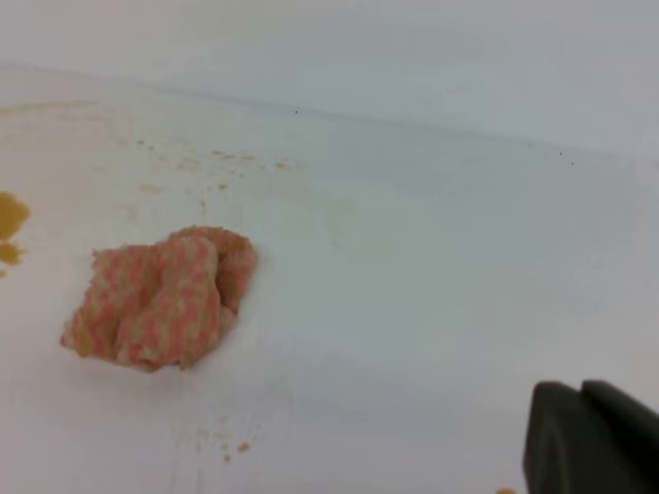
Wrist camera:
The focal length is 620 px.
Q1. Can you tell how far pixel (239, 363) is from the camera in centimeters? Round it.
A1. 34 centimetres

Q2. ok so pixel (587, 227) and pixel (429, 38), which one is further away from the camera in this shot
A2. Pixel (429, 38)

Q3. Pixel (268, 432) — depth in centimeters? Round it.
A3. 30 centimetres

Q4. Let me know the depth of pixel (402, 26). [centimeters] Round it.
A4. 52 centimetres

Q5. Say how far pixel (402, 26) is from pixel (484, 327). [centimeters] Round it.
A5. 28 centimetres

